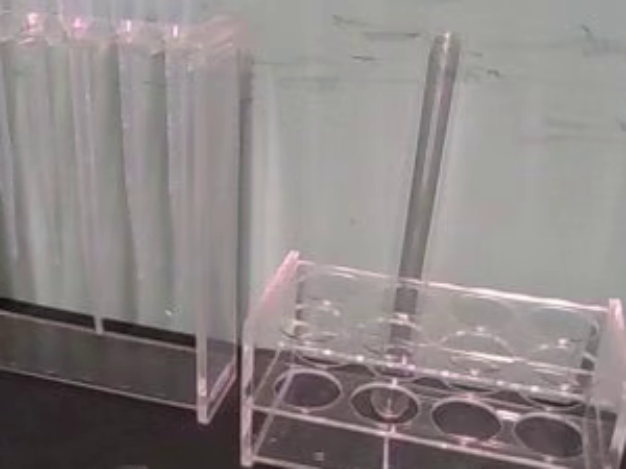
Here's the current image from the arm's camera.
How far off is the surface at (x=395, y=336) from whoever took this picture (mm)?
414 mm

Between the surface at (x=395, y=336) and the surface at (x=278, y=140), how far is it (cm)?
11.4 cm

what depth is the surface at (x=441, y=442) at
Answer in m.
0.367 m

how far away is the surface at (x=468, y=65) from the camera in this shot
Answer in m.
0.371 m

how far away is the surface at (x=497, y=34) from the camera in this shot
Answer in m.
0.362 m

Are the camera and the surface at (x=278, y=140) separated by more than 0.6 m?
no

